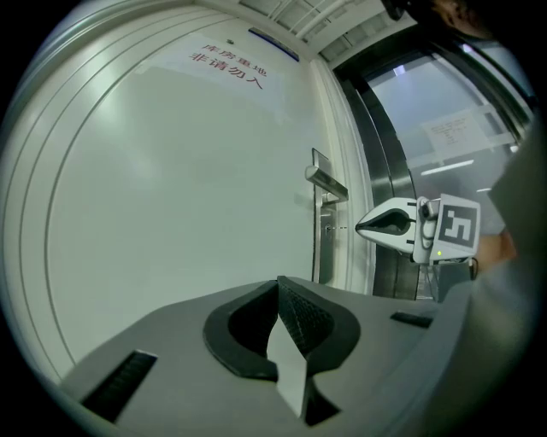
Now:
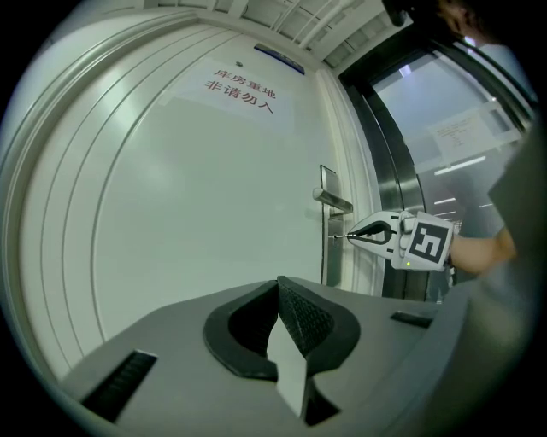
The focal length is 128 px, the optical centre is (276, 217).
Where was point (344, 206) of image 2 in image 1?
[339, 192]
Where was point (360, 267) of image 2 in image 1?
[354, 263]
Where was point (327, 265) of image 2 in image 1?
[319, 259]
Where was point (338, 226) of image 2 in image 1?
[331, 216]
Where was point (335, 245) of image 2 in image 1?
[327, 237]
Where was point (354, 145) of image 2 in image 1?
[348, 135]
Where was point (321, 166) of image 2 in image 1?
[314, 150]
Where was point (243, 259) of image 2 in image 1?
[216, 251]
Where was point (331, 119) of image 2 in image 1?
[325, 107]
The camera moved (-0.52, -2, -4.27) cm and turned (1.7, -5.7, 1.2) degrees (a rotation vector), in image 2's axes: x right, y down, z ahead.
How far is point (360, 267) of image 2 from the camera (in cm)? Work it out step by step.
In image 1: (354, 263)
Lens distortion: too large to triangulate
Depth ≈ 30.8 cm
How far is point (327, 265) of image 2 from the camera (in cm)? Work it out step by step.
In image 1: (319, 259)
Lens distortion: small
Without the rotation = (319, 259) rotated by (-1.7, 5.7, -1.2) degrees = (335, 264)
Shift in x = 335 − 327 = 8 px, too small to triangulate
Depth ≈ 28.7 cm
